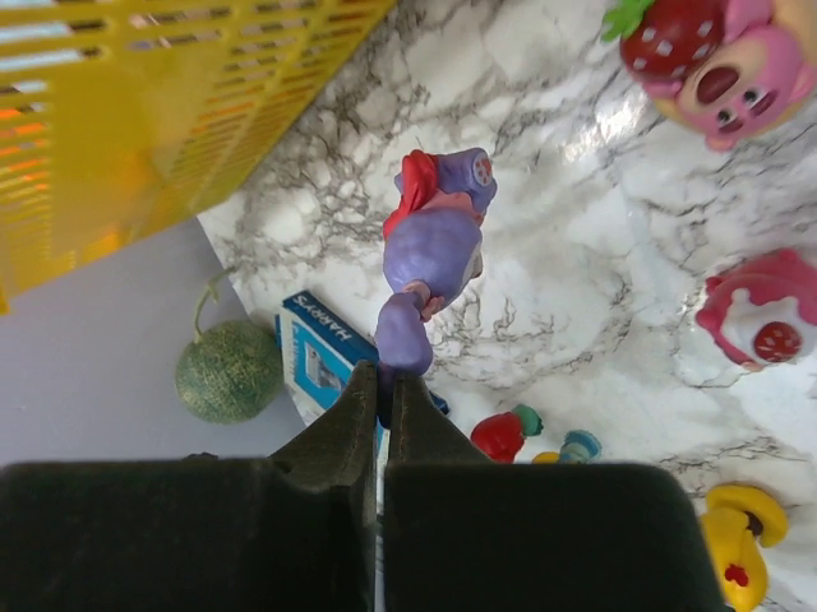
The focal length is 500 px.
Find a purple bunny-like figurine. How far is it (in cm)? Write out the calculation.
Position in the image: (432, 235)
Edge pixels: (384, 259), (475, 277)
Apparent size = √((475 − 384)² + (277 − 259)²) = 93 px
Actual size ≈ 2.9 cm
Depth = focal length × actual size / apparent size = 500 × 2.9 / 93 = 15.6 cm
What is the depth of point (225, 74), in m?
0.242
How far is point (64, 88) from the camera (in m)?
0.182
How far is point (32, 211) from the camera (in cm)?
26.6
